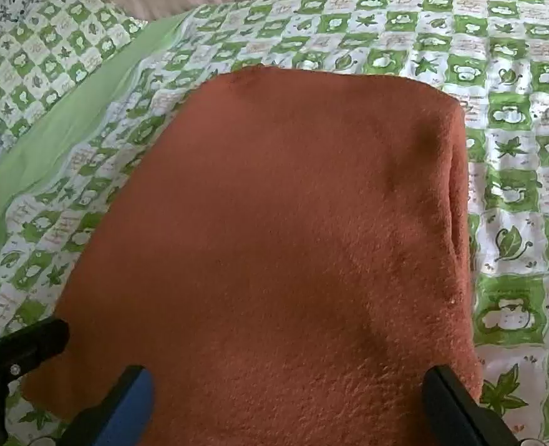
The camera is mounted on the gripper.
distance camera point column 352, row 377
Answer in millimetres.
136 mm
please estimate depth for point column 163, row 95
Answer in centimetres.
43.4 cm
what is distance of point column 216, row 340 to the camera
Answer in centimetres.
16.3 cm
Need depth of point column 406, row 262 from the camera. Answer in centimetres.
16.8 cm
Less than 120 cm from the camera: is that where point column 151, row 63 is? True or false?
True
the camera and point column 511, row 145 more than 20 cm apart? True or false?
True
